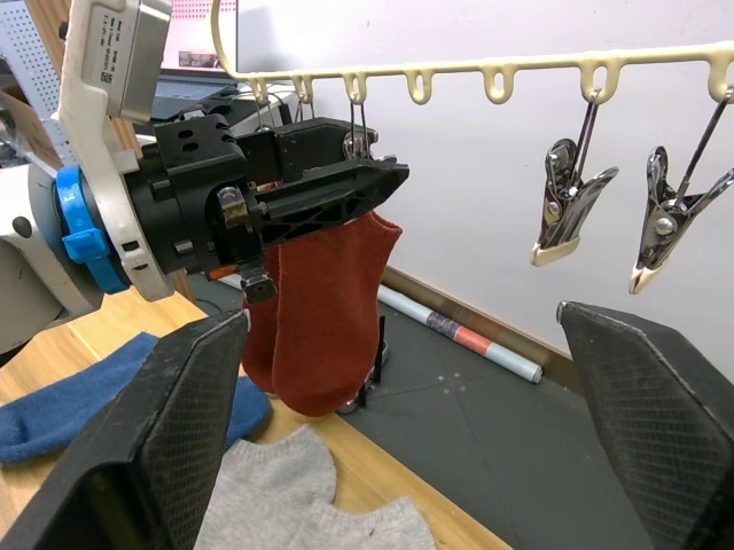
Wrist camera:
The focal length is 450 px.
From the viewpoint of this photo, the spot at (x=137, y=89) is 15.0 centimeters away.
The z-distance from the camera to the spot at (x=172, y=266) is 16.7 centimeters.
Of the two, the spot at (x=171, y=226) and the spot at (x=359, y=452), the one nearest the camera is the spot at (x=171, y=226).
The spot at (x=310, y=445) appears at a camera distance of 32.1 centimeters.
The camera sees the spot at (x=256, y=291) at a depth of 18.0 centimeters.
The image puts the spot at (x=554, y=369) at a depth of 106.4 centimeters.
